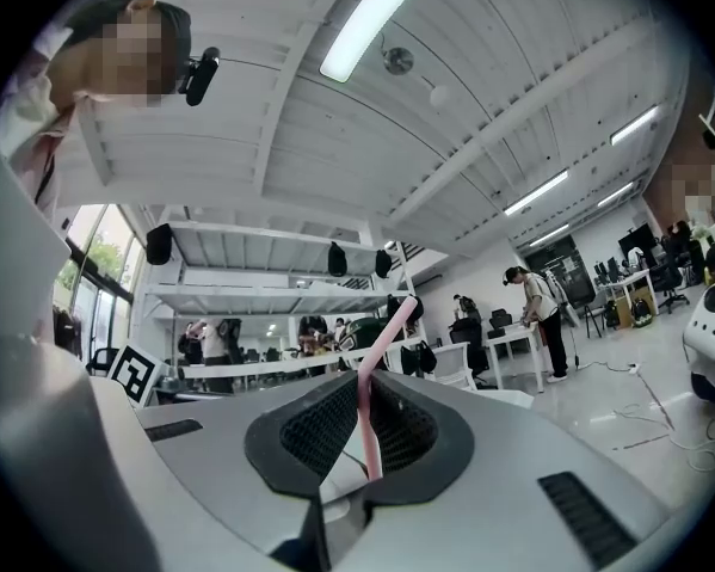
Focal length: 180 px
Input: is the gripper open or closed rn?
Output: The jaws look closed around a pink straw.
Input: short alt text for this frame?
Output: Wrist-camera view of a busy workshop
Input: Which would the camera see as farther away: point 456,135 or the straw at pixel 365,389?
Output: Point 456,135.
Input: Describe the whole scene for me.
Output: A fisheye view from a gripper looks out over a bright indoor workspace with a white ceiling and long light fixtures. A pink bent straw is at the gripper's jaws, with white shelving behind it and a black-and-white marker on the left. Several people are around the room, along with tables, chairs and cables on the floor.
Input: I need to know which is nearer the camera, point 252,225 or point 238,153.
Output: Point 238,153.
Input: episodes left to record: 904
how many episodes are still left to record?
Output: There are 904 episodes left to record.
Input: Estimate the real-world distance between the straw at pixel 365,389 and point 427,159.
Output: 2.51 m.
